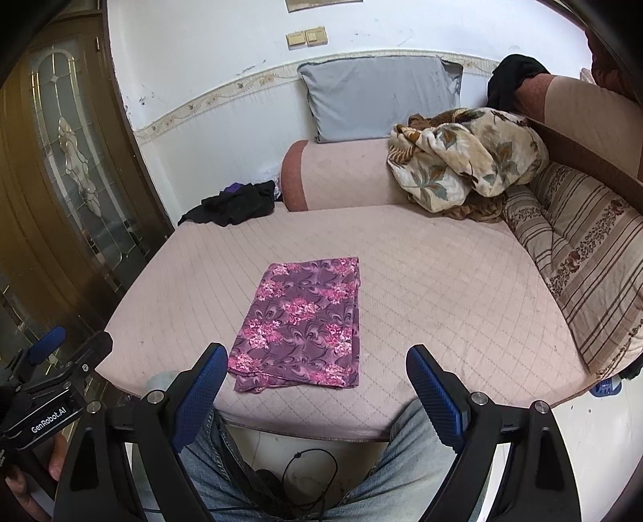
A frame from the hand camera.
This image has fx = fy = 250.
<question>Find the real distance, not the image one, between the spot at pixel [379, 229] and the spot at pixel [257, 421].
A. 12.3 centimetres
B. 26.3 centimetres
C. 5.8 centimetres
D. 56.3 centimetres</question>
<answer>D</answer>
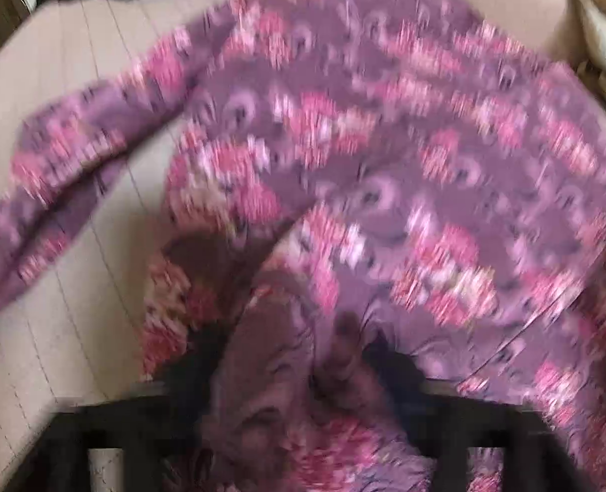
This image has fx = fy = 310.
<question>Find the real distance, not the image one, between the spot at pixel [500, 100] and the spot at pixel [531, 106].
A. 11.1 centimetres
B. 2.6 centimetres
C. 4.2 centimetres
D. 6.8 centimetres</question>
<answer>C</answer>
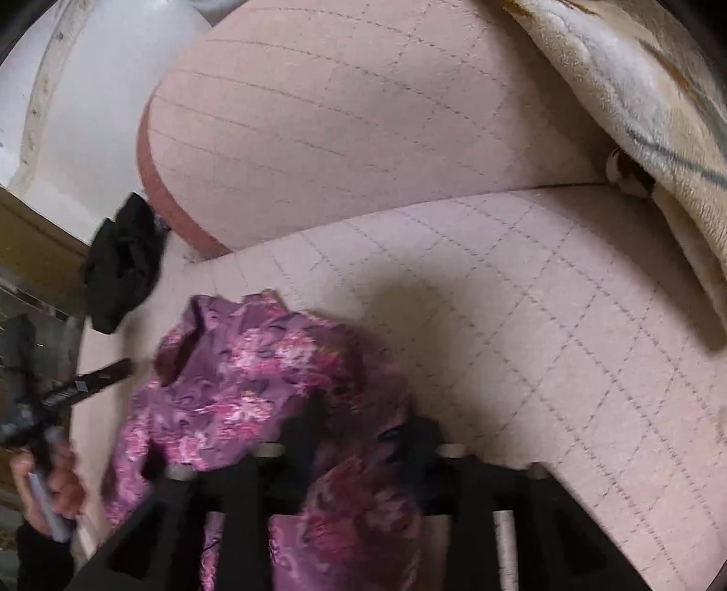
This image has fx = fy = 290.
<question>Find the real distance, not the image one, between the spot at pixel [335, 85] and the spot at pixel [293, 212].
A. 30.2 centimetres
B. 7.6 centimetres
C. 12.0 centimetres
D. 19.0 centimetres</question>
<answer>C</answer>
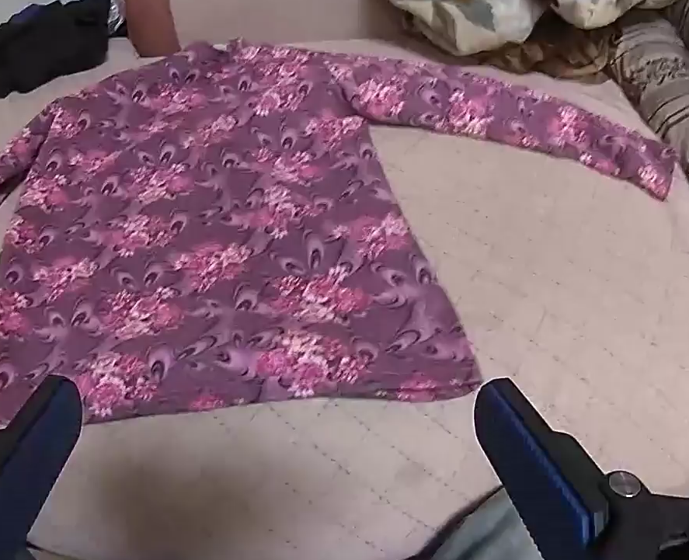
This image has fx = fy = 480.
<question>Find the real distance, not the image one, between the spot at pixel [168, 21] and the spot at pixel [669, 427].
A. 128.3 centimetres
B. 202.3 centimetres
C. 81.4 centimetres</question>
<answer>C</answer>
